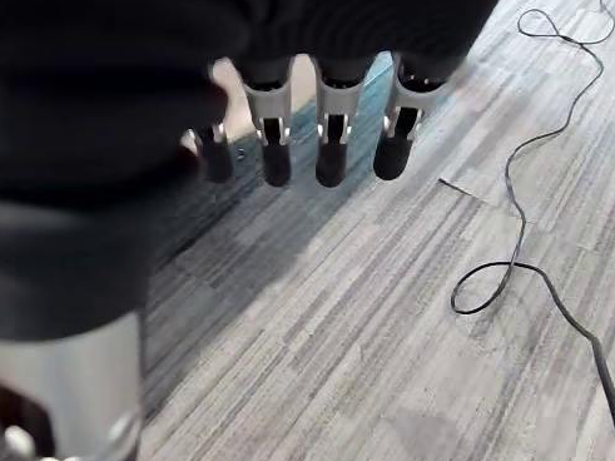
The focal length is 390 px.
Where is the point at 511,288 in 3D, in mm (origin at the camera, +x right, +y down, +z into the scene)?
(359, 103, 669)

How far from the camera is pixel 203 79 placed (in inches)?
2.79

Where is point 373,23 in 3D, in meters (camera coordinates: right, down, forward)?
(0.013, -0.040, 0.080)

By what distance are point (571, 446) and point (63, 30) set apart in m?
0.704

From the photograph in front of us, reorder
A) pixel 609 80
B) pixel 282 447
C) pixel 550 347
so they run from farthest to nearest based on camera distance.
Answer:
pixel 609 80 → pixel 550 347 → pixel 282 447

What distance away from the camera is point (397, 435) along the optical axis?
54.0cm

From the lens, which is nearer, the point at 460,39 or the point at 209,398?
the point at 460,39

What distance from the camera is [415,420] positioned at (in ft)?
1.806

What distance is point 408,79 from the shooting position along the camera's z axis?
0.124m

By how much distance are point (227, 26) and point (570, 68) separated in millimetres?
1255

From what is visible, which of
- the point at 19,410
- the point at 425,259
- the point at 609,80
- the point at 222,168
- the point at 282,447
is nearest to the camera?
the point at 19,410

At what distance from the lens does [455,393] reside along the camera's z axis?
56.9cm

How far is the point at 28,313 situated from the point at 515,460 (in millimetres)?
641

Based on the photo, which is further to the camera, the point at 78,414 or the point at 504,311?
the point at 504,311

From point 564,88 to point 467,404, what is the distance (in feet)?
2.782

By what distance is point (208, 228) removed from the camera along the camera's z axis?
0.772m

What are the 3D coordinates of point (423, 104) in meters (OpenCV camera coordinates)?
(0.040, -0.042, 0.135)

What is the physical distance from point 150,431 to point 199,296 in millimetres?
219

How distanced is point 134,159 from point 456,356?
635 mm

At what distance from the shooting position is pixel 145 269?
7.8 cm

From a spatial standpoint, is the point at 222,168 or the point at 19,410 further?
the point at 222,168

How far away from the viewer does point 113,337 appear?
0.077m

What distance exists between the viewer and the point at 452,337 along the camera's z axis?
62.1cm
